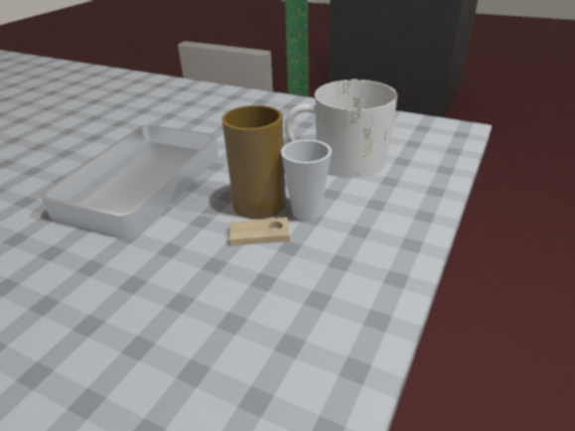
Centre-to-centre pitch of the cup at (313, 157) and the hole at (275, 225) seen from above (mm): 49
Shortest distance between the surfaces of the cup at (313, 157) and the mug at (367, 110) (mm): 59
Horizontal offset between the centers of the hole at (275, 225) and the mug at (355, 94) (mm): 181
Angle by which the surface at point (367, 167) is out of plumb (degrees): 6
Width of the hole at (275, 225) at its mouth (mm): 16
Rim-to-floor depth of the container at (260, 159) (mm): 104
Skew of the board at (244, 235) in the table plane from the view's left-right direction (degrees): 5
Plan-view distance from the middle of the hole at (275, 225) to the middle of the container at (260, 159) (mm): 59
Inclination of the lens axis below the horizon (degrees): 35
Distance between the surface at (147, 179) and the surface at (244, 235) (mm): 185
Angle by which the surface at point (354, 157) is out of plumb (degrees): 4
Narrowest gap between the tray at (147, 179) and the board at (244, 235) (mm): 89
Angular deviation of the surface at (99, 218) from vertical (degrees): 0
